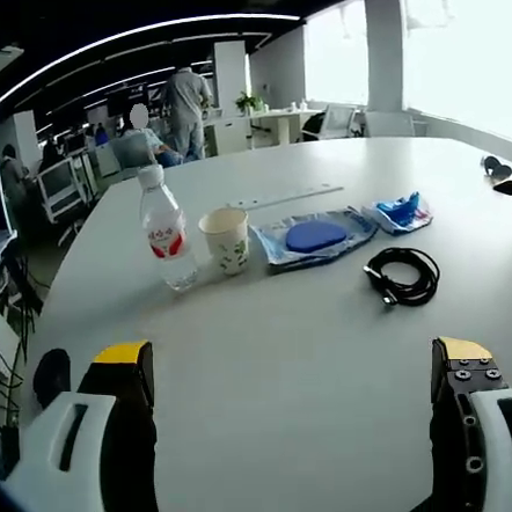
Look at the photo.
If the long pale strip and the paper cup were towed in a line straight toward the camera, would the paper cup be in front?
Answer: yes
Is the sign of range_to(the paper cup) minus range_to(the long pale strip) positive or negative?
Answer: negative
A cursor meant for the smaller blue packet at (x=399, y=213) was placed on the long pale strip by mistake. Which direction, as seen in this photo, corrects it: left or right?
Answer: right
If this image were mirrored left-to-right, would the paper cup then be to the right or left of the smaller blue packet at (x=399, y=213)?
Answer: right
